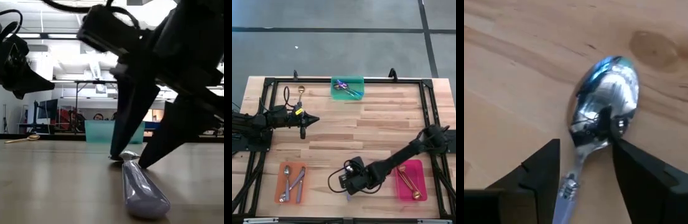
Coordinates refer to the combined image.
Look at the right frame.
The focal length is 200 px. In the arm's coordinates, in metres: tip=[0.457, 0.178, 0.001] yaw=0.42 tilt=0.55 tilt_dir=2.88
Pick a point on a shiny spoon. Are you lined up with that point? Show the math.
Shiny spoon: pixel (607, 100)
Spot straight below the gripper: (589, 146)
Gap right in the image ~ 0.010 m
Gap up in the image ~ 0.025 m
Image right, in the arm's axes = (cos(yaw), sin(yaw)) = (cos(0.42), sin(0.42)) = (0.913, 0.408)
Image up, in the arm's axes = (-sin(yaw), cos(yaw)) = (-0.408, 0.913)
Move = gap right * image right + gap up * image up = 0.010 * (0.913, 0.408) + 0.025 * (-0.408, 0.913) = (-0.001, 0.027) m
Target = tip + move = (0.457, 0.178) + (-0.001, 0.027) = (0.456, 0.205) m
Distance to move = sqrt((-0.001)**2 + 0.027**2) = 0.027 m
Lined up (within 0.02 m)? 0.027 >= 0.02, so no
